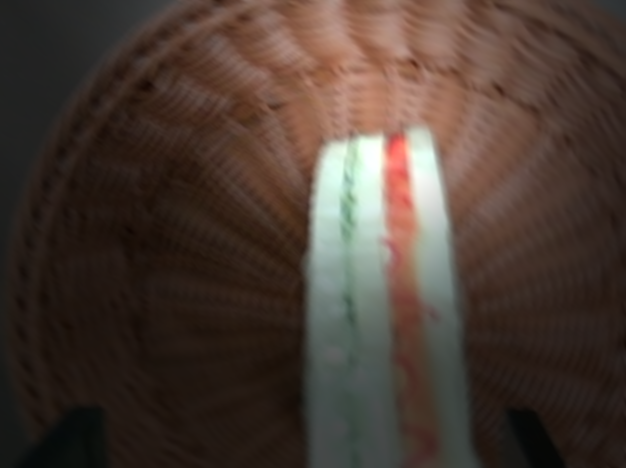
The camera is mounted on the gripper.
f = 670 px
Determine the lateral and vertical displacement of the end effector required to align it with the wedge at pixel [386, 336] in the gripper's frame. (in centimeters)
2.1 cm to the right, 0.2 cm up

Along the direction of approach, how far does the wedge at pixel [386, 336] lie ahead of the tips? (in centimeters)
5.0 cm

